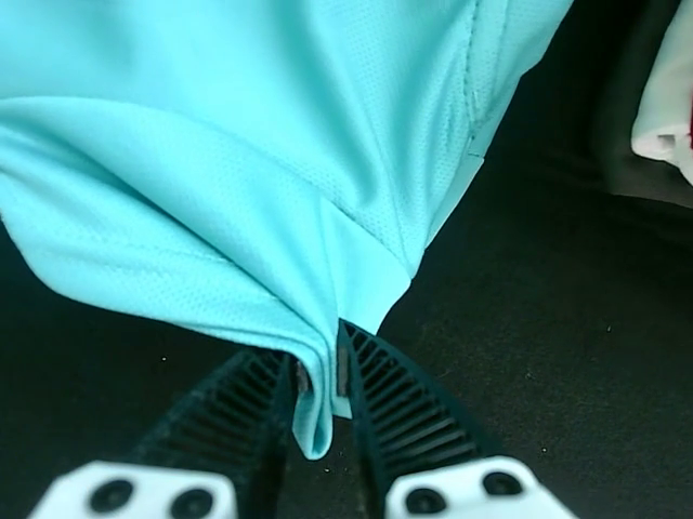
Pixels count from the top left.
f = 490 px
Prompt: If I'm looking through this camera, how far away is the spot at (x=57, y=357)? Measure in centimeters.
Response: 20.2 cm

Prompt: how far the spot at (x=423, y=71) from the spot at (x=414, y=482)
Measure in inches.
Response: 4.6 in

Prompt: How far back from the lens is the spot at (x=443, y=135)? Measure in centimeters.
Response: 15.5 cm

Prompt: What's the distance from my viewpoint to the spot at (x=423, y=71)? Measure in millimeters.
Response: 150 mm

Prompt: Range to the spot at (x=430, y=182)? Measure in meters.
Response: 0.155 m

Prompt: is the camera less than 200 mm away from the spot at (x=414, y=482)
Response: yep

